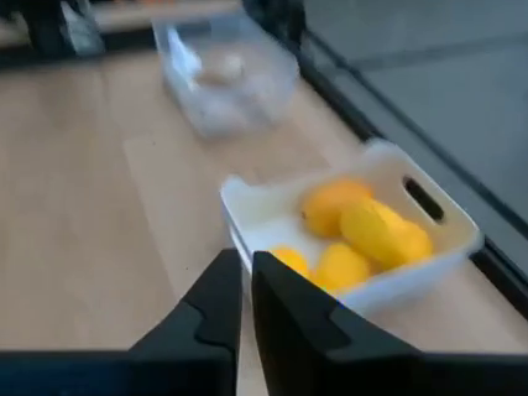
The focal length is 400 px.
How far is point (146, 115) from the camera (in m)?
0.556
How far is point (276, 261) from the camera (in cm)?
9.6
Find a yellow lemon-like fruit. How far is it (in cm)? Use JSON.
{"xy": [297, 258], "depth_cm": 35.1}
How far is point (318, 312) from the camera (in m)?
0.071
